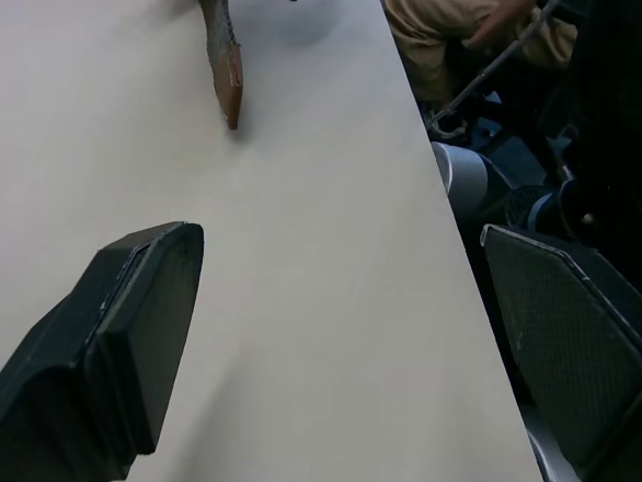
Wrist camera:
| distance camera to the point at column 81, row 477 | 2.4 inches |
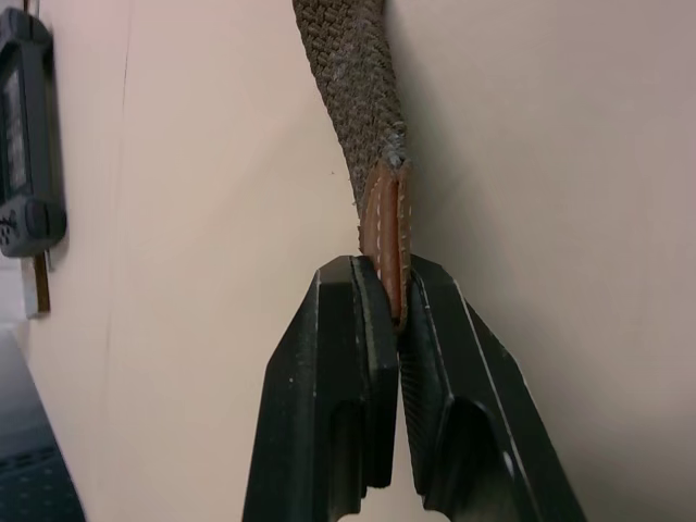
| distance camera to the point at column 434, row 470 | 2.5 inches |
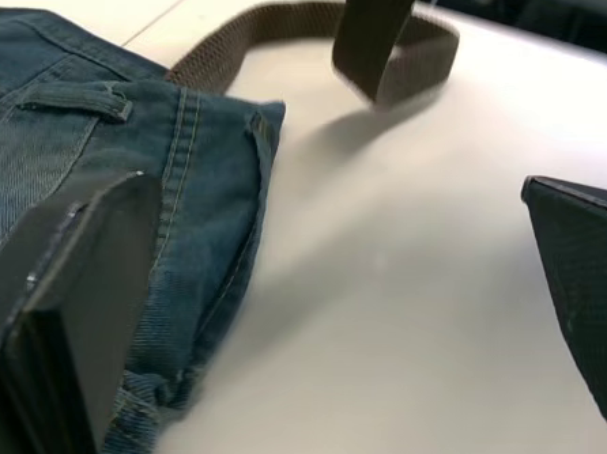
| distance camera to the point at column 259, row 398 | 7.1 inches |
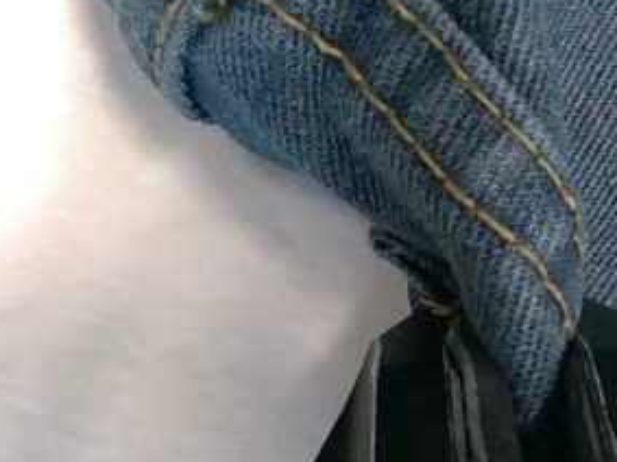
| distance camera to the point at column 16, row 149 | 4.4 inches |
